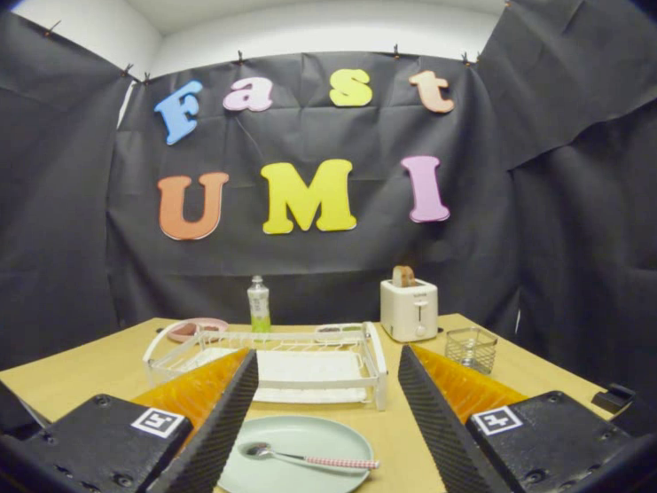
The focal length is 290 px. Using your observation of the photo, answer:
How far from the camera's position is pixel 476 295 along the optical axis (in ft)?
3.439

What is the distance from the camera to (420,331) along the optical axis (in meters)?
0.686

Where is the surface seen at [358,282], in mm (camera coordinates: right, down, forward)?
(110, 152, 1043)

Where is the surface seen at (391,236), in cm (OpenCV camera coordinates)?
(23.6, -4.3, 105.6)

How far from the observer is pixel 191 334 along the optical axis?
0.777 m

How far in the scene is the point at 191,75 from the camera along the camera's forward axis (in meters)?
1.036

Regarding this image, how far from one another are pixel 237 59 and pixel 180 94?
34.5 centimetres

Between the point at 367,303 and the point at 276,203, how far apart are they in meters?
0.550

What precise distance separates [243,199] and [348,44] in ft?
3.502

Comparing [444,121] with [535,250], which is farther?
[444,121]

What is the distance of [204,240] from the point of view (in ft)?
3.372

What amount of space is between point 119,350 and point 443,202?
1260 millimetres

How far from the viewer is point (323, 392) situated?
424mm

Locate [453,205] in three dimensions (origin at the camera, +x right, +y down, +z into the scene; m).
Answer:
(0.508, -0.190, 1.073)

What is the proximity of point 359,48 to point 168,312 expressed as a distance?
1666 millimetres

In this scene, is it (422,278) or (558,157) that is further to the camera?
(422,278)

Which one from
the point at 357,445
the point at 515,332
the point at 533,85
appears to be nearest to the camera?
the point at 357,445

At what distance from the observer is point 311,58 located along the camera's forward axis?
42.55 inches

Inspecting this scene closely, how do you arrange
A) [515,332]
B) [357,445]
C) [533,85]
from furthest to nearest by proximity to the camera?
[515,332] → [533,85] → [357,445]

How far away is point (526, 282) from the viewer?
0.979 meters

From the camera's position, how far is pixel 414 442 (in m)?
0.256

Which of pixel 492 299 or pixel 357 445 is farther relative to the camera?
pixel 492 299

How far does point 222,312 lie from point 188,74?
51.05 inches
